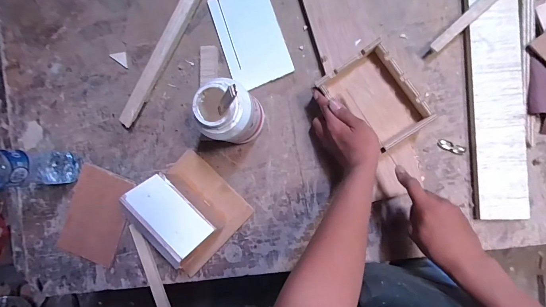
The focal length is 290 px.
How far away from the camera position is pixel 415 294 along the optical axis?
0.39 metres

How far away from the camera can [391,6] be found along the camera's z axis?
0.54m

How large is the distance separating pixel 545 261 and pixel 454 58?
1203mm

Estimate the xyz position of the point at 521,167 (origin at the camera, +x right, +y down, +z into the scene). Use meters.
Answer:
(0.417, 0.023, 0.484)

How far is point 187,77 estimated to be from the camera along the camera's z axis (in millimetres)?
598

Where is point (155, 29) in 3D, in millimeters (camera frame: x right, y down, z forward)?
(-250, -264, 613)

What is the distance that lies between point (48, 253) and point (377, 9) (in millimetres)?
863

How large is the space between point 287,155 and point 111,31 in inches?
18.41

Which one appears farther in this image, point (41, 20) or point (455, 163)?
point (41, 20)

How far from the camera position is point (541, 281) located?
117.8 centimetres

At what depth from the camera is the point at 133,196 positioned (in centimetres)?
47.6

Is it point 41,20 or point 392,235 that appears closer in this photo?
point 392,235

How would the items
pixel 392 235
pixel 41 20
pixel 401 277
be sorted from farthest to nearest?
pixel 41 20, pixel 392 235, pixel 401 277

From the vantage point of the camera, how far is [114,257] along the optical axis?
0.62 meters

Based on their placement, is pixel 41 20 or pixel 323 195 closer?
pixel 323 195

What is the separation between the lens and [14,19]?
2.184 feet

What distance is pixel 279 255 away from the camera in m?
0.57

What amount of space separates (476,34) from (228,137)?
1.509ft

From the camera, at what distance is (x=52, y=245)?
2.128 feet

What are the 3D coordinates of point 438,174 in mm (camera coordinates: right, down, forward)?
(298, 38, 521)

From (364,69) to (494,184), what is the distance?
0.29 metres

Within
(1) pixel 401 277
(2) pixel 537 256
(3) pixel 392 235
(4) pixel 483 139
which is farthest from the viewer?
(2) pixel 537 256

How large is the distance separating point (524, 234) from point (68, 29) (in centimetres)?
99.1
